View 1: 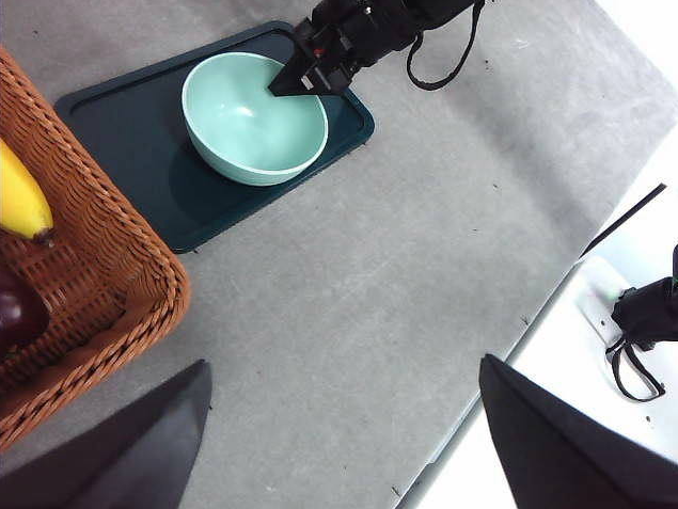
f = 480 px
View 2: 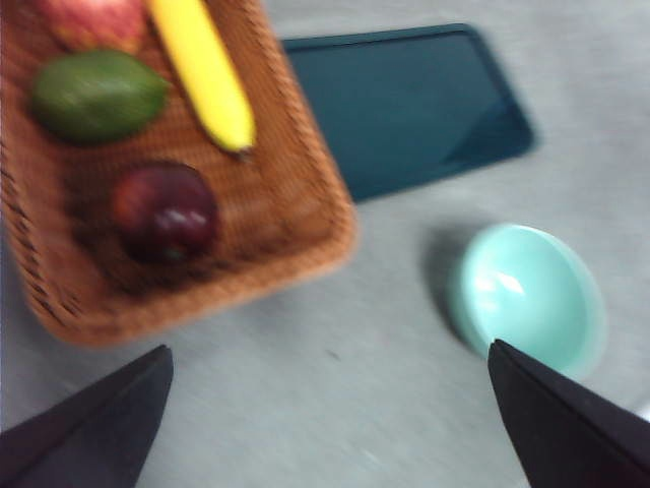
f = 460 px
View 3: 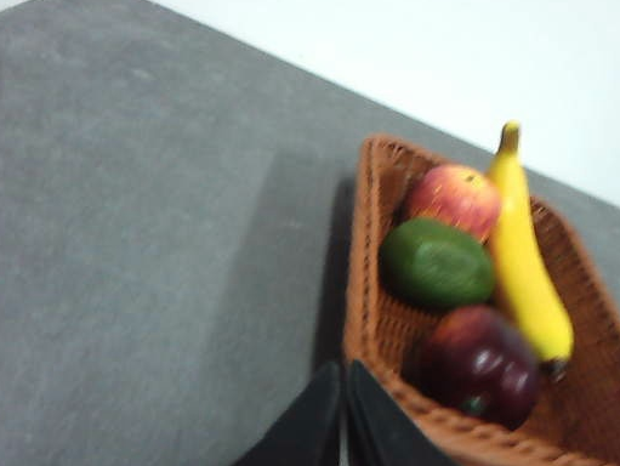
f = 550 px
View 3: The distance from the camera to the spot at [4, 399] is 23.2 cm.
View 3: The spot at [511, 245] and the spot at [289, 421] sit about 35.5 cm from each other.
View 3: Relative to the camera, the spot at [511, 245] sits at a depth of 41.1 cm.
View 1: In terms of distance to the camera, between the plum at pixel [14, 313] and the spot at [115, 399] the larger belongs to the spot at [115, 399].
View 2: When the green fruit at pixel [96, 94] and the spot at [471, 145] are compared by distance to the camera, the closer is the green fruit at pixel [96, 94].
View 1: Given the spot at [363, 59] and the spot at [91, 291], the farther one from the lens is the spot at [363, 59].
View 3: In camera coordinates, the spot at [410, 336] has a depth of 34.8 cm.
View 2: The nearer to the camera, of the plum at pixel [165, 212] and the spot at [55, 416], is the spot at [55, 416].
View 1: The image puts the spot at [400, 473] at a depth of 38.9 cm.
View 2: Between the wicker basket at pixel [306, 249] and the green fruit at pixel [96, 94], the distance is 16.2 cm.
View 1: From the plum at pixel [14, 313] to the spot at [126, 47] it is 27.9 cm.
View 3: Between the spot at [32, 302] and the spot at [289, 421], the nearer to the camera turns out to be the spot at [289, 421].
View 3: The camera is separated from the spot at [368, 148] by 42.7 cm.
